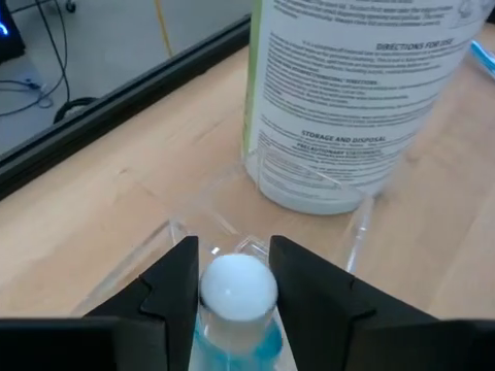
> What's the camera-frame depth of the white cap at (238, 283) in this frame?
It's 9.3 cm away.
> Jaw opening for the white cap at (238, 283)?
I'd say 2.1 cm.
